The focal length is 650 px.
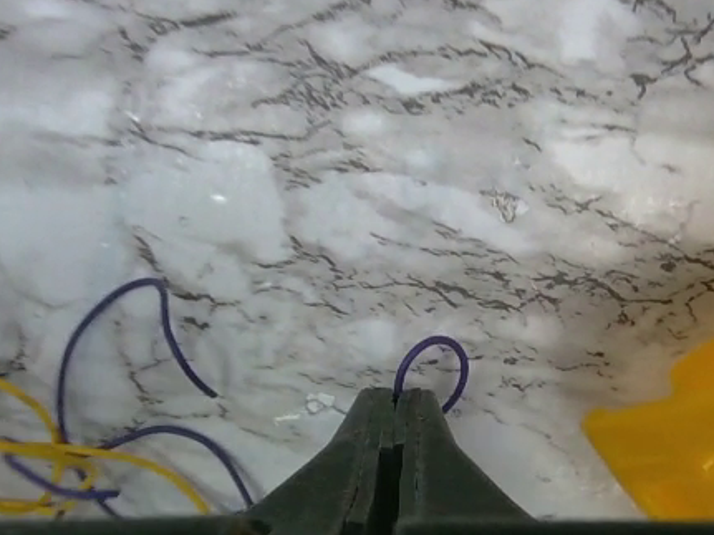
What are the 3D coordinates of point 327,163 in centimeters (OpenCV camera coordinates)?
(-0.7, -2.5, 16.4)

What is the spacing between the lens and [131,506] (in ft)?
0.580

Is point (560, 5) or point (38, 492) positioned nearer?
point (560, 5)

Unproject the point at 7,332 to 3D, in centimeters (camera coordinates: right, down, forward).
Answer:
(-9.1, 1.7, 17.9)

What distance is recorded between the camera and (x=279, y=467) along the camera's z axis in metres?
0.170

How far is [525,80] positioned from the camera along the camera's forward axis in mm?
155

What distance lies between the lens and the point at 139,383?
0.174 m

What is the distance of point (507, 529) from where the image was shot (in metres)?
0.032

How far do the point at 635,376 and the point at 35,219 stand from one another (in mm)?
157

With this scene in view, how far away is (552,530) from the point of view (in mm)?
32

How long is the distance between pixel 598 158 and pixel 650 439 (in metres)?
0.070

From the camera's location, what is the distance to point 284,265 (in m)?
0.167

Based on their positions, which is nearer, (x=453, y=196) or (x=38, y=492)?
(x=453, y=196)

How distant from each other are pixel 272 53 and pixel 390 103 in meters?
0.031

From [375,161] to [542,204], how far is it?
42 millimetres

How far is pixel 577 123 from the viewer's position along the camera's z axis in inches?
6.06

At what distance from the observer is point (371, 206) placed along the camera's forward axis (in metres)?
0.163

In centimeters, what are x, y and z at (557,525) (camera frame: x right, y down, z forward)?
(1.0, 1.3, 3.2)

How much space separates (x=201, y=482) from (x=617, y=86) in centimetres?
14.5

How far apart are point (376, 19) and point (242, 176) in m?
0.050

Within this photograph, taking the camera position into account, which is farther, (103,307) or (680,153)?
(103,307)
